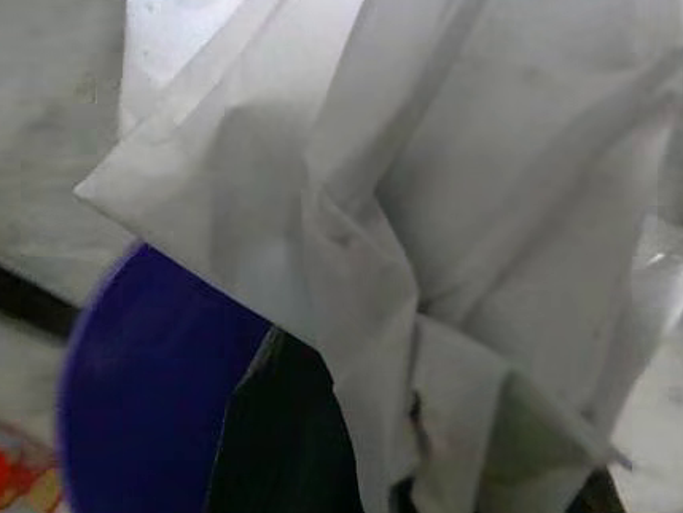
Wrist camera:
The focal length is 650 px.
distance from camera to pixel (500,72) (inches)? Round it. ~3 in
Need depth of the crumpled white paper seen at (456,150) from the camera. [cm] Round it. ~7 cm
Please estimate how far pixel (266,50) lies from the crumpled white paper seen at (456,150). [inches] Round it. ~1 in
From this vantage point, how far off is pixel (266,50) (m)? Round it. ~0.07 m
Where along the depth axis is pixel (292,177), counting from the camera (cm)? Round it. ~7 cm
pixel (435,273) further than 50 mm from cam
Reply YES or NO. YES
